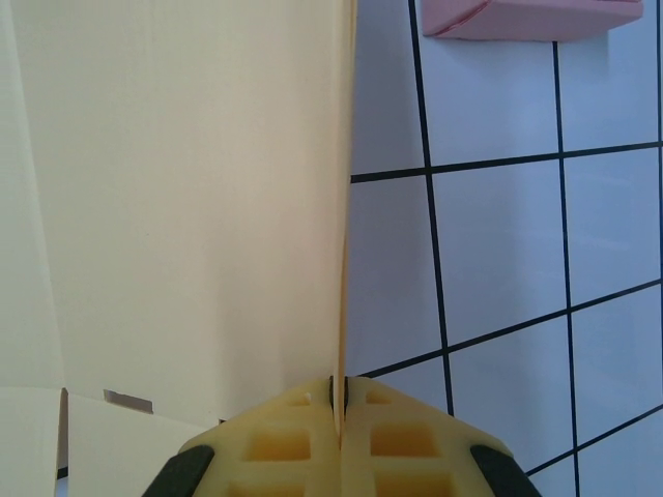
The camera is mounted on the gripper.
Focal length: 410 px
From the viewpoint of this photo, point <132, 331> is 129mm away.
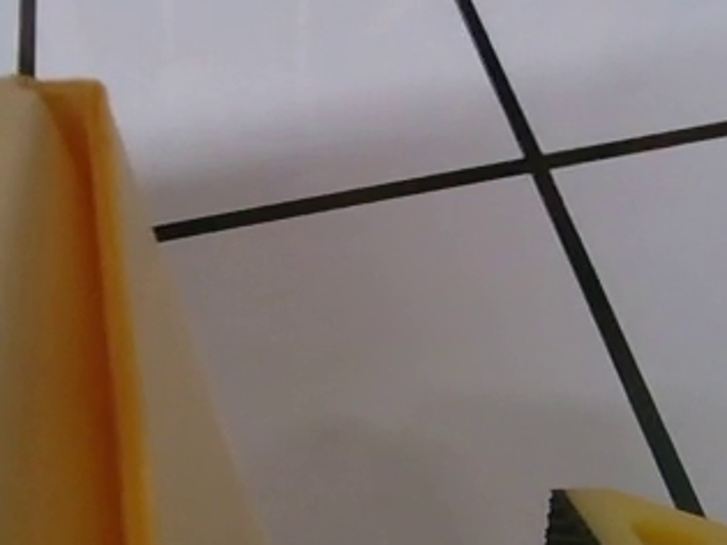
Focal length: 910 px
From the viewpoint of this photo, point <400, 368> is 155mm away.
